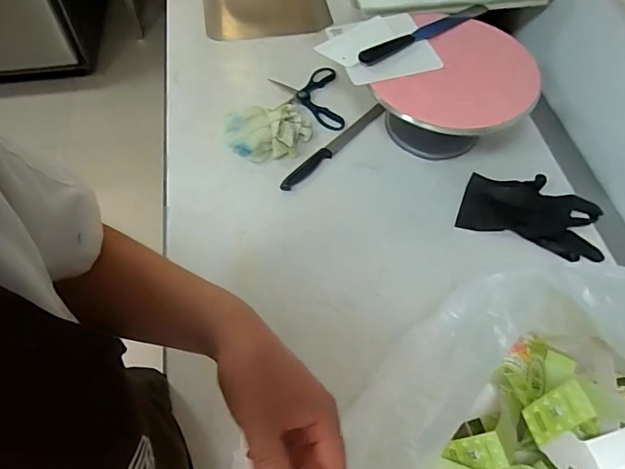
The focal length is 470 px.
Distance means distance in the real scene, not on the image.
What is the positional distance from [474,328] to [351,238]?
1.213ft

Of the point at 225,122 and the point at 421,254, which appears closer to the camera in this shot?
the point at 421,254

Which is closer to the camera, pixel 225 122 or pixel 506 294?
pixel 506 294

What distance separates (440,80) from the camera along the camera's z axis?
2.632ft

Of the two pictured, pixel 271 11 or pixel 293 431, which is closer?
pixel 293 431

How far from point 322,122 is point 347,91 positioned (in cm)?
10.5

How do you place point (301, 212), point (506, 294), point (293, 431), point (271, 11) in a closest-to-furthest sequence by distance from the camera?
point (293, 431) < point (506, 294) < point (301, 212) < point (271, 11)

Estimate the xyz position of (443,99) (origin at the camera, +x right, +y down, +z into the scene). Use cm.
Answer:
(21.8, -22.6, 79.4)

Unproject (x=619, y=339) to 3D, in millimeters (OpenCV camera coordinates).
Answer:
(282, 97, 445)

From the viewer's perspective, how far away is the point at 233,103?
92.5 centimetres

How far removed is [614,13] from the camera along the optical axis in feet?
2.824

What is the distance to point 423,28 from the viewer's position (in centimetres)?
84.2

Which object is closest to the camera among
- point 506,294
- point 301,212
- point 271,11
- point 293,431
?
point 293,431

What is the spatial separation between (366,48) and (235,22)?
0.471 metres

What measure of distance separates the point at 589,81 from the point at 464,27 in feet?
1.043

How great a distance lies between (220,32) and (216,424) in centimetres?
90.9

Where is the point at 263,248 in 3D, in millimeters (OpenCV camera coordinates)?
(-83, 24, 792)

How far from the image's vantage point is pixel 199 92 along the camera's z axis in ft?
3.167

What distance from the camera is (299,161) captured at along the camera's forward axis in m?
0.855

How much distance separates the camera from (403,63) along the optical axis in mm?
796

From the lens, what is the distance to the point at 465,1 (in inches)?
35.46

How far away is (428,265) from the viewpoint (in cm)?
76.5

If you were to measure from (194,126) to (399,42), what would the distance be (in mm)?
401
